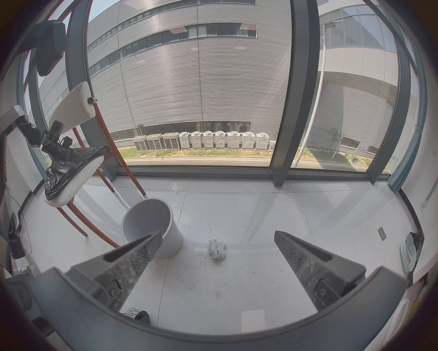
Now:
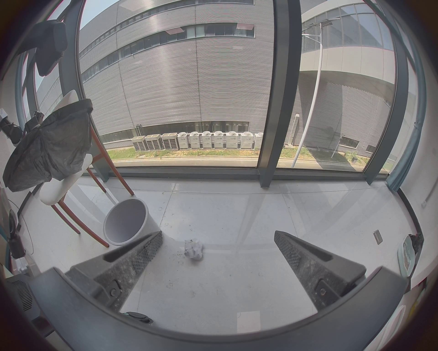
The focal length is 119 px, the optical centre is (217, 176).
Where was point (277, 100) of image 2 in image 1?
[295, 103]
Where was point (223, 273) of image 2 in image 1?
[247, 271]
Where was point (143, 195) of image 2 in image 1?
[155, 195]
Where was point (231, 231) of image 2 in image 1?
[250, 229]
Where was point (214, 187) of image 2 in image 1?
[229, 186]
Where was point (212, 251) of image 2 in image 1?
[233, 250]
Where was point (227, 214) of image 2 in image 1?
[245, 213]
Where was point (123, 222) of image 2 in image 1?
[140, 224]
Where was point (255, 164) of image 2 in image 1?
[268, 164]
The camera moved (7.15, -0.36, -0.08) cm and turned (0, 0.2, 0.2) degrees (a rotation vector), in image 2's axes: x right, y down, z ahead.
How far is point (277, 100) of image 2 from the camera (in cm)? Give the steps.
In image 1: (295, 103)
Lens distortion: too large to triangulate
Estimated depth ≈ 34.3 cm
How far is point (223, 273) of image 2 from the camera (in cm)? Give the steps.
In image 1: (247, 271)
Lens distortion: too large to triangulate
Estimated depth ≈ 29.8 cm
